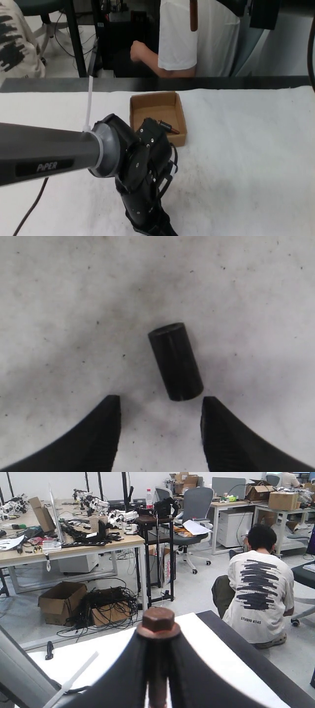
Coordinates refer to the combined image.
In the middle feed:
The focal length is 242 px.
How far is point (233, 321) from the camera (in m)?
0.125
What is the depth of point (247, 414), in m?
0.135
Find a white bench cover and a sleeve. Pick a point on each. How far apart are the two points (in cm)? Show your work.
White bench cover: pixel (59, 294), depth ~ 11.0 cm
Sleeve: pixel (175, 362), depth ~ 10.9 cm
Offset in the image plane ~ 6.1 cm
Depth offset = 11.0 - 10.9 = 0.1 cm
Distance = sqrt(offset in the image plane**2 + depth offset**2) = sqrt(6.1**2 + 0.1**2) = 6.1 cm
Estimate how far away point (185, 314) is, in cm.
12.1
